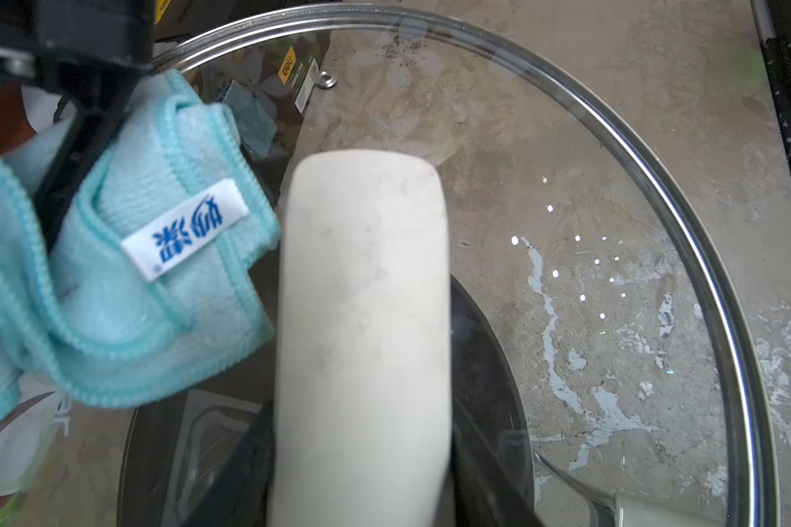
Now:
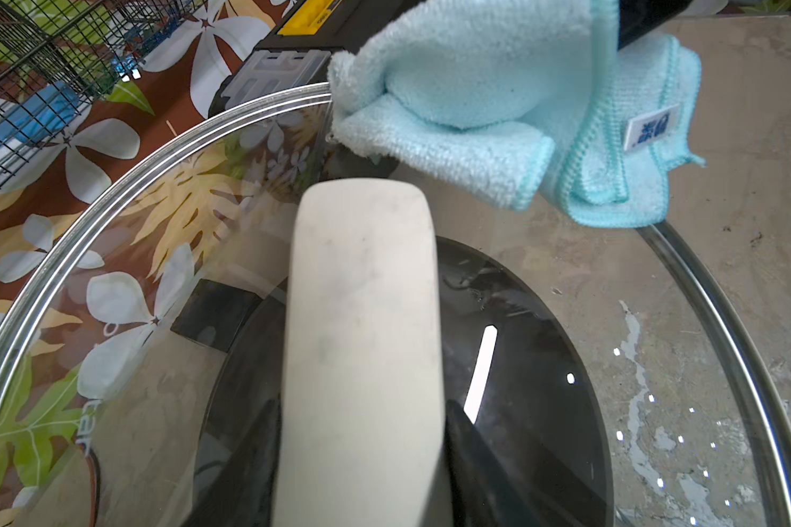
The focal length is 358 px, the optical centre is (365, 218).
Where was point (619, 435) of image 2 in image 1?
[538, 368]
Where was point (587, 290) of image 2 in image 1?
[493, 235]
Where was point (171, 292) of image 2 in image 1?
hidden
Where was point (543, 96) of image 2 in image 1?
moved
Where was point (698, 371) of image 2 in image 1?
[595, 287]
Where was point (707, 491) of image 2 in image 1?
[616, 396]
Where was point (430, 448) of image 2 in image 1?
moved
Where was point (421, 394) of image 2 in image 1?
moved
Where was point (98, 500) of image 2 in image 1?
out of view
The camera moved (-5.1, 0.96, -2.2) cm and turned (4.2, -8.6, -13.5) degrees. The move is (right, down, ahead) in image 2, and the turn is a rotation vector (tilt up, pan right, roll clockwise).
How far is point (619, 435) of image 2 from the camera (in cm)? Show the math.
In image 1: (538, 368)
Lens distortion: small, but non-square pixels can throw off triangulation
Estimated depth ~ 28.6 cm
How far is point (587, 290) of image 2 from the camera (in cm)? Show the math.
In image 1: (493, 235)
Lens distortion: small
With the camera's turn undone = (493, 235) rotated by (-4.2, 8.6, 13.5) degrees = (547, 302)
Parallax in x = 547 - 587 = -40 px
Pixels from centre = 547 - 365 = 182 px
Depth = (focal length * move right - pixels from centre * move ahead) / parallax = (358 * (-5.1) - 182 * (-2.2)) / (-40) = (-1825.8 - (-400.4)) / (-40) = -1425.4 / (-40) = 35.6 cm
